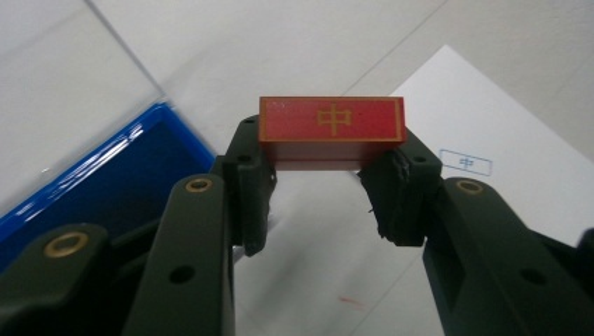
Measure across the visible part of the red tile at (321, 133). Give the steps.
Actual size: about 3.8 cm
Endpoints: (258, 133), (405, 133)
Size in pixels = 405 - 258 = 147 px
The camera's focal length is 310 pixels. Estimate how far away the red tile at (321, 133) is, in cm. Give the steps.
Depth = focal length * actual size / size in pixels = 310 * 3.8 / 147 = 8.0 cm
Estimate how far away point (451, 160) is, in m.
0.17
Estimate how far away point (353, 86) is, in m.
0.18
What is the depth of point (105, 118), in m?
0.17
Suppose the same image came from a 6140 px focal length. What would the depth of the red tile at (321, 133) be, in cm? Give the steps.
Depth = focal length * actual size / size in pixels = 6140 * 3.8 / 147 = 158.7 cm
